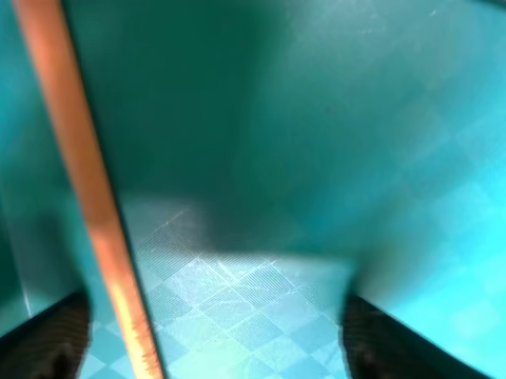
Straight-line distance, gripper fingertips to the thin wooden chopstick @ (41, 17)? Answer in centimeters.
It's 8.0 cm.
